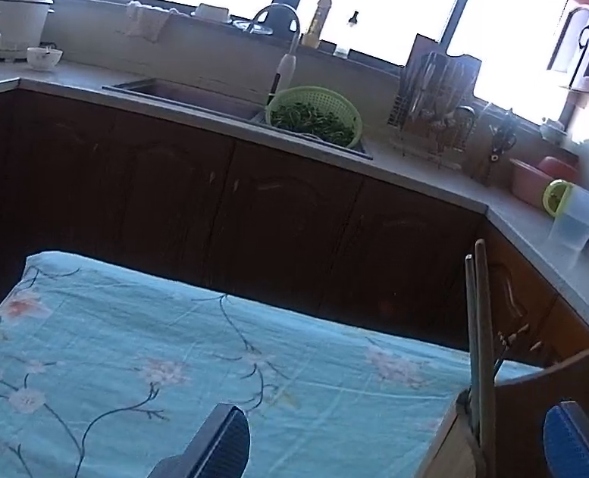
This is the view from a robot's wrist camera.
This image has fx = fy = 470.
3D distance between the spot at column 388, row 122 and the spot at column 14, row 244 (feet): 4.6
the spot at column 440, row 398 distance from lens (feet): 1.5
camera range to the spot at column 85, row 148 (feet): 4.1
